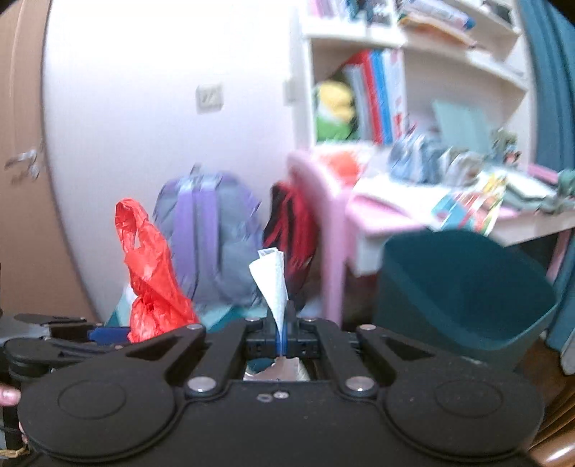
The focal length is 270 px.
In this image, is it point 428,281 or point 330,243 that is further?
point 330,243

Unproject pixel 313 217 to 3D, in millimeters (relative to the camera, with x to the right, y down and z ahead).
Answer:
(80, -73, 706)

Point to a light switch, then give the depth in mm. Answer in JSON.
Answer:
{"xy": [209, 98], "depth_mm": 777}

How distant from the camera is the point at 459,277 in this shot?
0.389 m

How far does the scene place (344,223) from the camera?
0.468m

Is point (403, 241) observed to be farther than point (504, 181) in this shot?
No

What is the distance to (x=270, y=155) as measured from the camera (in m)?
0.884

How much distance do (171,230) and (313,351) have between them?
31.21 inches

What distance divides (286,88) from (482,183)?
0.679 metres

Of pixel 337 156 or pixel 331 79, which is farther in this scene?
pixel 331 79

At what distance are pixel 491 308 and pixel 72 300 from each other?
1.387 meters

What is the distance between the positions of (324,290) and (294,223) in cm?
22.7

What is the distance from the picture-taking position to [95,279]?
38.42 inches

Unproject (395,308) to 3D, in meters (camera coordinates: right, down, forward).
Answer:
(0.128, 0.072, 0.279)

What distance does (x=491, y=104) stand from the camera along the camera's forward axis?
84.7cm

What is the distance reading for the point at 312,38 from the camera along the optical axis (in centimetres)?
57.0

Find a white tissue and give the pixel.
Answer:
(273, 284)

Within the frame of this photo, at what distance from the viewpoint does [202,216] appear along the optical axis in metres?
0.787

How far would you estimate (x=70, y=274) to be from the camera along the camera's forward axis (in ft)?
2.801
